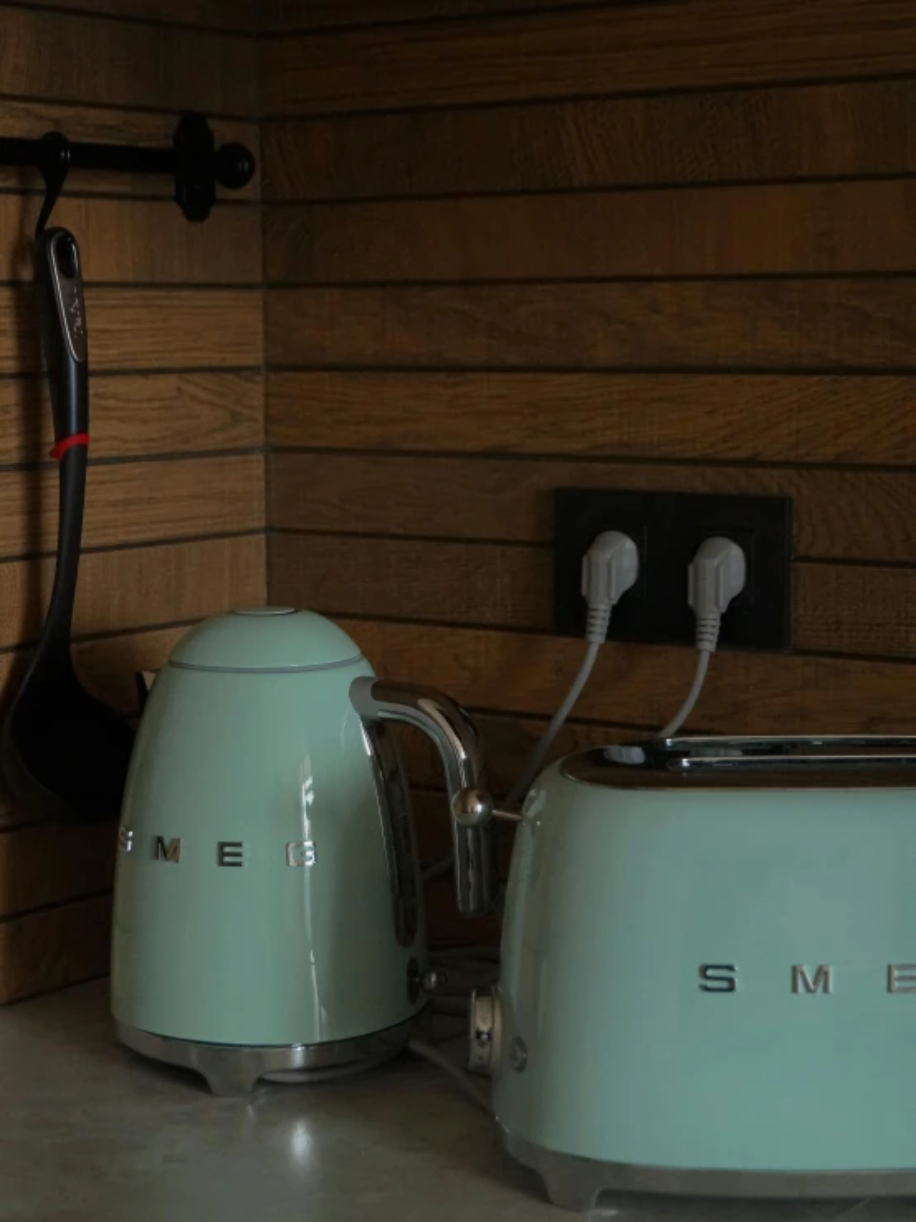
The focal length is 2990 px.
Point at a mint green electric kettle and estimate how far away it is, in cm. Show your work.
Position in the image: (281, 855)
Edge pixels: (248, 1090), (308, 614)
Size in the image = √((308 - 248)² + (1090 - 614)²) = 480 px
Real size ≈ 25.6 cm
Distance = focal length · real size / size in the image = 2990 · 25.6 / 480 = 159.5 cm
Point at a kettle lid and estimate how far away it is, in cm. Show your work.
Position in the image: (265, 642)
Edge pixels: (176, 645), (353, 640)
Size in the image = √((353 - 176)² + (645 - 640)²) = 177 px
Real size ≈ 9.5 cm
Distance = focal length · real size / size in the image = 2990 · 9.5 / 177 = 160.5 cm
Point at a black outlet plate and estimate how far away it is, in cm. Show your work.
Position in the image: (672, 561)
Edge pixels: (554, 546), (789, 577)
Size in the image = √((789 - 554)² + (577 - 546)²) = 237 px
Real size ≈ 13.6 cm
Distance = focal length · real size / size in the image = 2990 · 13.6 / 237 = 171.6 cm
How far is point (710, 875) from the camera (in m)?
1.415
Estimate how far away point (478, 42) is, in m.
1.762
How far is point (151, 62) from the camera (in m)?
1.780
